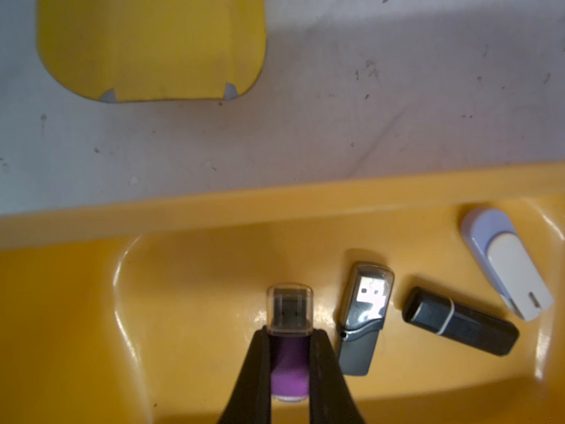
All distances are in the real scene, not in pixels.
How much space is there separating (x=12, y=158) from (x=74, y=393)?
3.84 inches

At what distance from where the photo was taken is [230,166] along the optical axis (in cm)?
10.7

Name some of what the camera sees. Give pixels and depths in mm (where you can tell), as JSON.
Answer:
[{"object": "black drive", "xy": [461, 321], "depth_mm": 107}, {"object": "grey drive", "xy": [363, 319], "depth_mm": 109}, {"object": "purple drive", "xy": [290, 308]}, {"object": "box", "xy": [328, 198]}, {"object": "white drive", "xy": [508, 264], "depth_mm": 100}]

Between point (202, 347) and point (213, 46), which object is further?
point (202, 347)

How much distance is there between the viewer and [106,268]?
0.369 feet

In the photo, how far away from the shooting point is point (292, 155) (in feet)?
0.34

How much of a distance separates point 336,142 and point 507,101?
7.4 centimetres

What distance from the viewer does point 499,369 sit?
122mm

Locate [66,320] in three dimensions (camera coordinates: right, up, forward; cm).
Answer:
(-8.4, -4.0, 9.8)

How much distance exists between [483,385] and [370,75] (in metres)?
0.16

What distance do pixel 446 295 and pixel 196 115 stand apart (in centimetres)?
14.0

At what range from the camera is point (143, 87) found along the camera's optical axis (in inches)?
3.29

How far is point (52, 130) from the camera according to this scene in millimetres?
108

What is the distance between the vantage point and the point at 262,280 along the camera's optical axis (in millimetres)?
115

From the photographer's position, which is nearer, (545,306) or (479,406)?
(545,306)

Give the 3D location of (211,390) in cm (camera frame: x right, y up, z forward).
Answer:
(-3.7, -8.9, 13.0)

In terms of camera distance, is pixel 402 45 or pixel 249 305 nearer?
pixel 402 45

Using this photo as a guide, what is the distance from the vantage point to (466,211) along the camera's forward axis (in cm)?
10.4
